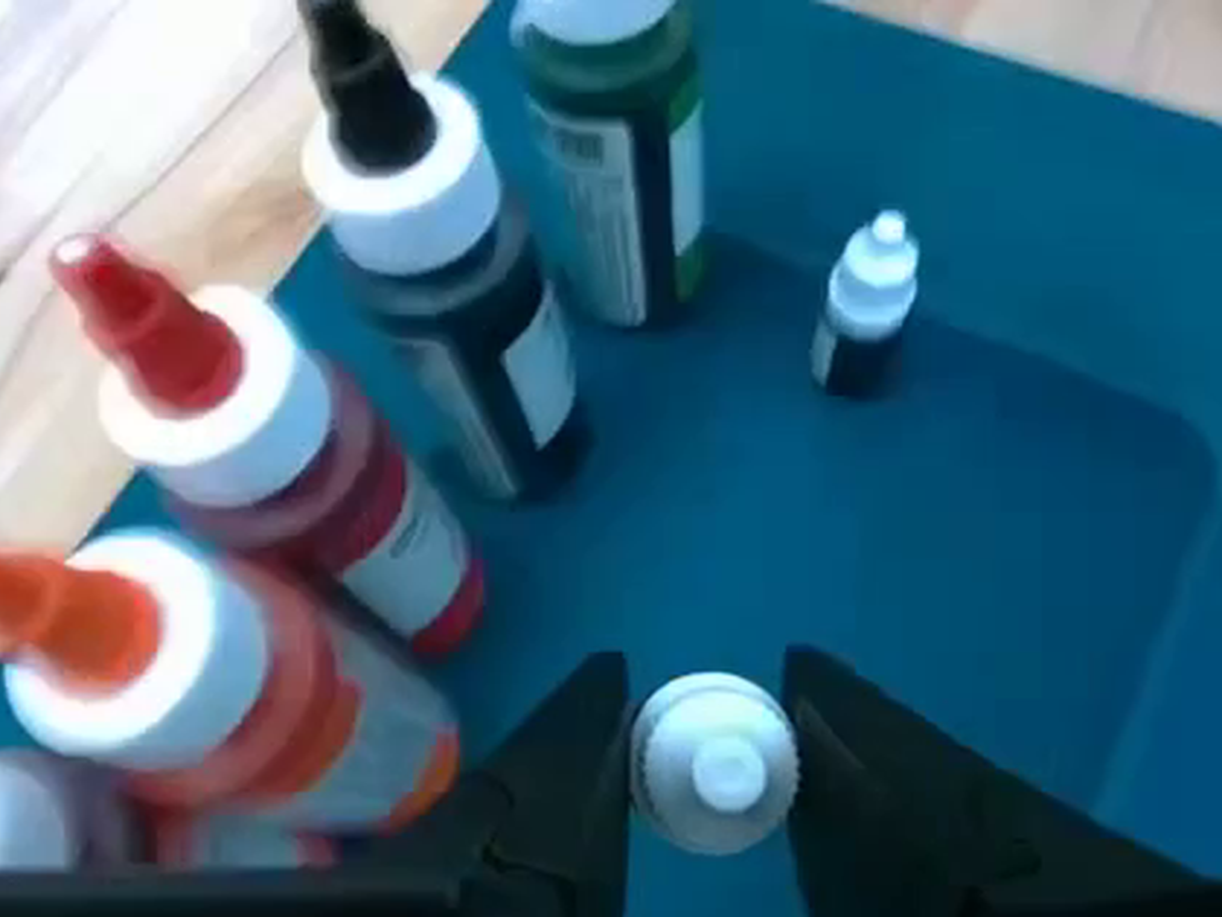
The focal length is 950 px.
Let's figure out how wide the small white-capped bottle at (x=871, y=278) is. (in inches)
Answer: about 0.7 inches
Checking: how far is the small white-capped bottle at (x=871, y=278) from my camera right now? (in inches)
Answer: about 7.3 inches
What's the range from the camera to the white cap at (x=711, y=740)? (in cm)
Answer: about 9.2 centimetres
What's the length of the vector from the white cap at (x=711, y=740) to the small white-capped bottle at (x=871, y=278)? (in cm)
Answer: about 12.4 centimetres
